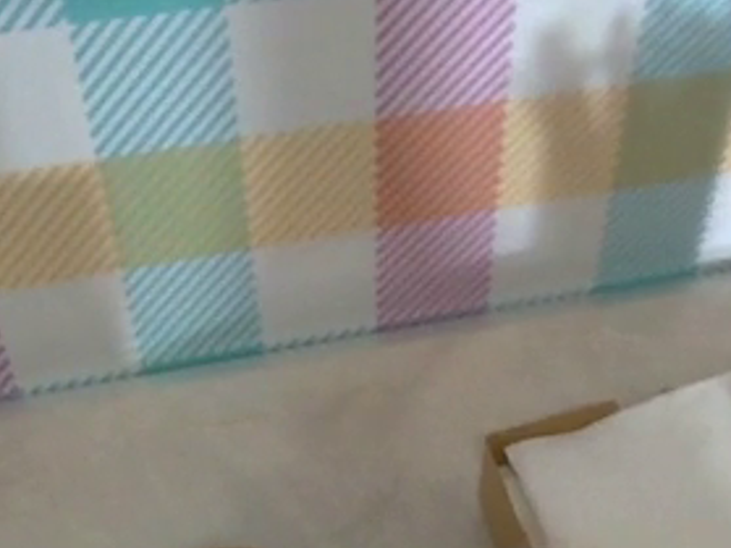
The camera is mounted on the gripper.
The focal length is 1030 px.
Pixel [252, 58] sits 61.5 centimeters from the camera.
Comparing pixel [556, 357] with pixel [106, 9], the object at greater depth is pixel [556, 357].
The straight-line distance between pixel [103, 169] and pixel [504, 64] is 25.8 centimeters.
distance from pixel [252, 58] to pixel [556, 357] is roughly 30.1 centimeters
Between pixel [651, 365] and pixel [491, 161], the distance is 18.5 centimeters.
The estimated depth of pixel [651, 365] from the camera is 72.9 centimeters.
